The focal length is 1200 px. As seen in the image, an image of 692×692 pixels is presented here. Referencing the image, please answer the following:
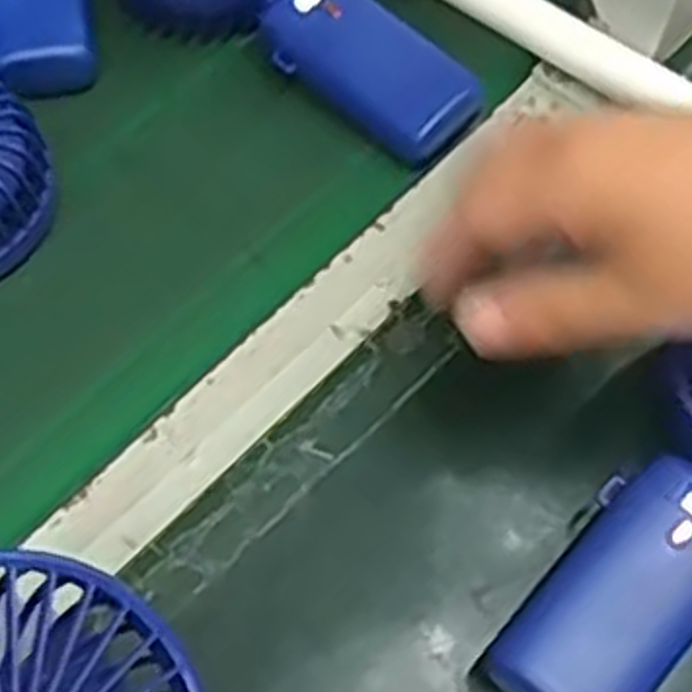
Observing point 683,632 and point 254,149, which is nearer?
point 683,632

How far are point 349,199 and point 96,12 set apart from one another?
0.142 meters

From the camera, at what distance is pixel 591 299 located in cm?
35.6

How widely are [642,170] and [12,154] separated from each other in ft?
0.737

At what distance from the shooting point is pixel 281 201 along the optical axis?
48.9 cm

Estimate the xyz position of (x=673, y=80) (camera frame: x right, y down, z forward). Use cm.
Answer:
(12.7, -10.3, 48.2)

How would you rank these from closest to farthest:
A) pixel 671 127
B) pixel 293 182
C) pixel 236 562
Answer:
pixel 671 127
pixel 236 562
pixel 293 182

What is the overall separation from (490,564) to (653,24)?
226mm

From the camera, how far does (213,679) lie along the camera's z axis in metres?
0.379

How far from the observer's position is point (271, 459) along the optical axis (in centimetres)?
41.3

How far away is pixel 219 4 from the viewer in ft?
1.622

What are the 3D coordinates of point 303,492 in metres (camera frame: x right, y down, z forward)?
(-0.015, 0.050, 0.408)

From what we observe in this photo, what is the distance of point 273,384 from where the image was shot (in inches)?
17.03

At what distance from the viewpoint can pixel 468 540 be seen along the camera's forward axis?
0.405m

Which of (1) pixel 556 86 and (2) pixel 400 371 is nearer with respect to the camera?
(2) pixel 400 371

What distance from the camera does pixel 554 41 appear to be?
0.498m

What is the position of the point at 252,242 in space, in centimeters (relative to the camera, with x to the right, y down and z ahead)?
(-3.8, -4.2, 48.6)

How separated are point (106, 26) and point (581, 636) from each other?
32.3 centimetres

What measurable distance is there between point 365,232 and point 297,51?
8.3 centimetres

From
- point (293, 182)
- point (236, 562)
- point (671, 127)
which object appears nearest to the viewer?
point (671, 127)

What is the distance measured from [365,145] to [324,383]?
118 mm

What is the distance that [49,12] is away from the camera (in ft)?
1.616

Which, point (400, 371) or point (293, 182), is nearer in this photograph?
point (400, 371)
